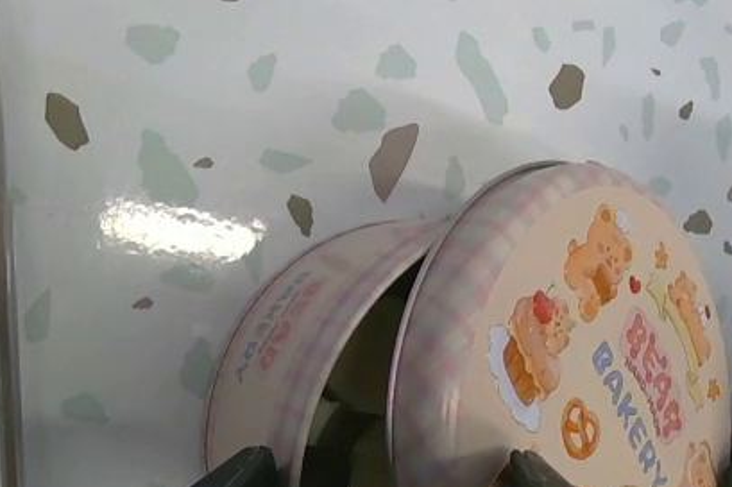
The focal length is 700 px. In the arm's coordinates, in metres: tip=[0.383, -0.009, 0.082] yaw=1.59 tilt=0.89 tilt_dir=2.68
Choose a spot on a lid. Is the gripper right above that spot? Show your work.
Lid: at (562, 337)
Where the gripper would land: (389, 462)
Error right in the image ≈ 0.040 m
Error up in the image ≈ 0.026 m
Image right, in the arm's axes = (cos(yaw), sin(yaw)) = (cos(1.59), sin(1.59)) = (-0.019, 1.000)
Image up, in the arm's axes = (-sin(yaw), cos(yaw)) = (-1.000, -0.019)
Move = error right × image right + error up × image up = 0.040 × (-0.019, 1.000) + 0.026 × (-1.000, -0.019) = (-0.027, 0.040) m
New position = tip + move = (0.383, -0.009) + (-0.027, 0.040) = (0.356, 0.031) m
Distance to move = √((-0.027)² + 0.040²) = 0.048 m
Lined up (within 0.02 m)? 0.048 ≥ 0.02, so no
